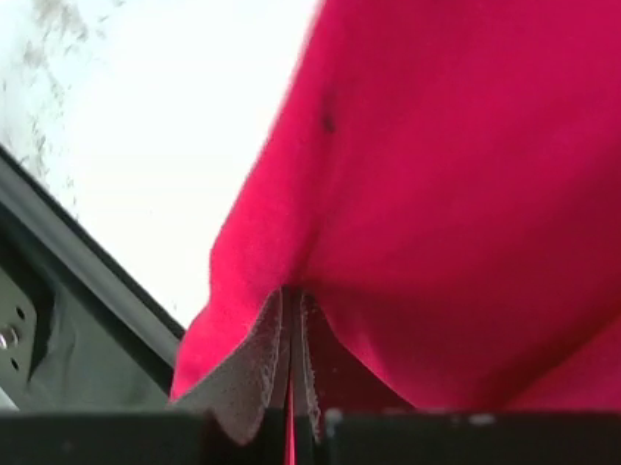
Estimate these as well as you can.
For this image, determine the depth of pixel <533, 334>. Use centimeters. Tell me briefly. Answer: The depth is 12.2 cm.
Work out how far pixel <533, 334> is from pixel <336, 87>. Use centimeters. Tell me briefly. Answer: 6.8 cm or so.
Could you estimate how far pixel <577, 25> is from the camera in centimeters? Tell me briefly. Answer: I'd say 9.7 cm.
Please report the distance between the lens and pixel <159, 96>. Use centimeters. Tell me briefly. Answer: Roughly 16.4 cm.
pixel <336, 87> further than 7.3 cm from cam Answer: yes
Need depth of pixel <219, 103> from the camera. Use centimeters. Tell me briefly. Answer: Close to 15.2 cm.
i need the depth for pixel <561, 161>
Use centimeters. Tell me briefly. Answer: About 10.7 cm from the camera.
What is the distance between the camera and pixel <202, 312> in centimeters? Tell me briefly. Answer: The camera is 17.5 cm from pixel <202, 312>.
